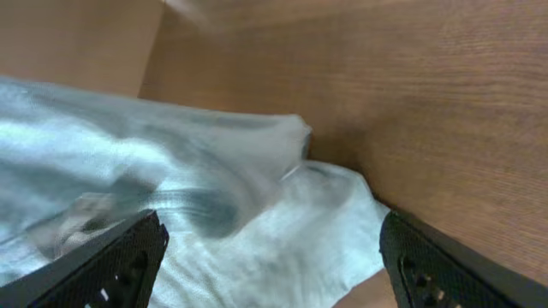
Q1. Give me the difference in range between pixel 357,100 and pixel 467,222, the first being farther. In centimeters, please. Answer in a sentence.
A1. Pixel 357,100 sits 9.1 centimetres further back.

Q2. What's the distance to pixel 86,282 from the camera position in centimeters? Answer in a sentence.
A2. It's 6.0 centimetres away.

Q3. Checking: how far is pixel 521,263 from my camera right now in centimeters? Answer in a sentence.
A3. Its depth is about 20.2 centimetres.

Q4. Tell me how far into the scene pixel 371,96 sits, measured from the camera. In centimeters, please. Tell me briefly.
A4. About 30.8 centimetres.

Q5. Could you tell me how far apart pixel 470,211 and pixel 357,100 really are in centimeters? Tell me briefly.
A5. Somewhere around 15.7 centimetres.

